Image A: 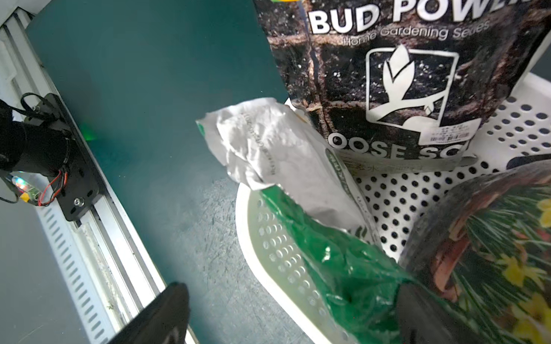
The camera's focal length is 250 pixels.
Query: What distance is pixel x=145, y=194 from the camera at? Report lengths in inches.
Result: approx. 14.3 in
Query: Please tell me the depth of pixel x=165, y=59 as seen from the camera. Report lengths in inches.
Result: approx. 15.2 in
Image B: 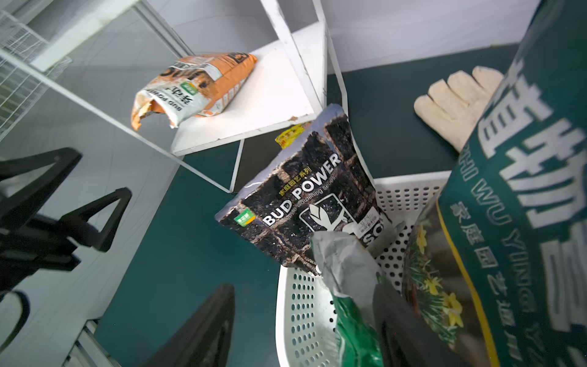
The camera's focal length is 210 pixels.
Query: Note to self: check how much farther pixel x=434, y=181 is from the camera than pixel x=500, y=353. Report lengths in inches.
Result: approx. 5.8 in
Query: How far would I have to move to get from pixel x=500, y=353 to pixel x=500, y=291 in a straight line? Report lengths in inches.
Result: approx. 1.3 in
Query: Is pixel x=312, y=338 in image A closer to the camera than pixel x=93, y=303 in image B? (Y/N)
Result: Y
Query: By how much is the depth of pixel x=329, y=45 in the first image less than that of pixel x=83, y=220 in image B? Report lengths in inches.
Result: 3.5 in
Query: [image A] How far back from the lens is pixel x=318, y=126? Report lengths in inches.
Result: approx. 8.6 in
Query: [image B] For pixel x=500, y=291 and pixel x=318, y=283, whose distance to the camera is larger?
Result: pixel x=318, y=283
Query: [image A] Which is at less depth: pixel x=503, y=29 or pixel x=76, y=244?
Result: pixel x=503, y=29
